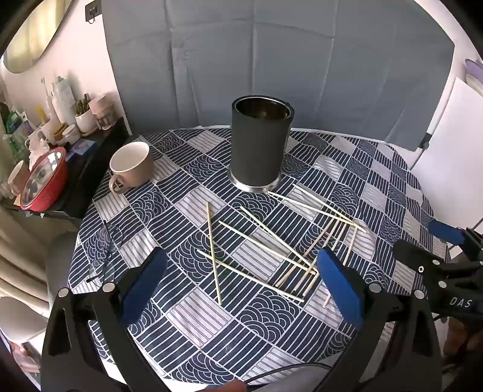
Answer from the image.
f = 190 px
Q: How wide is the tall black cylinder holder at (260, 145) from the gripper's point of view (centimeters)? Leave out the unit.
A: 9.8
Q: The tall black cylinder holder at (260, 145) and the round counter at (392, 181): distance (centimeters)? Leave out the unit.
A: 45.9
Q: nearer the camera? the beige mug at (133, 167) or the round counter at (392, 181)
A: beige mug
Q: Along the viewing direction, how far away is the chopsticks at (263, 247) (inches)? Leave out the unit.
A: 11.9
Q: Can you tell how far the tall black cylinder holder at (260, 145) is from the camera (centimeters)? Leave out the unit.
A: 29.7
